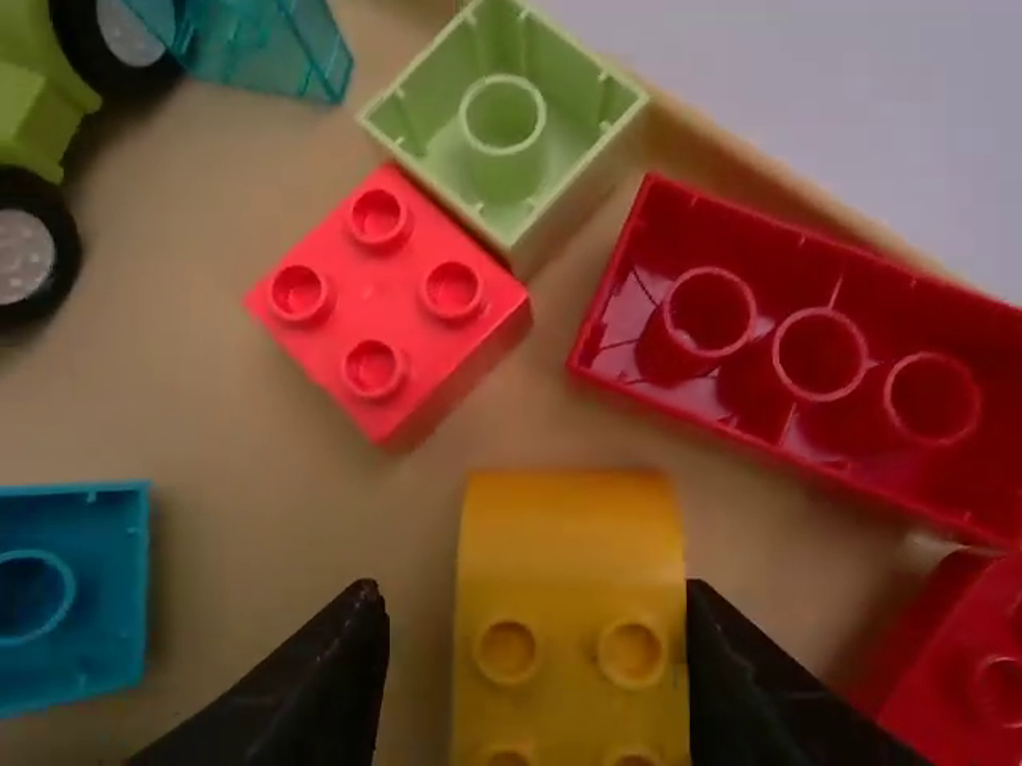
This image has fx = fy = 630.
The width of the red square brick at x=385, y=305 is 3.4 cm.
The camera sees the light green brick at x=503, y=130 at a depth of 10.2 cm.
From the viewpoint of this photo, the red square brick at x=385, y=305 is 9.2 cm away.
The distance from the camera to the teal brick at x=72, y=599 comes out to 9.3 cm.
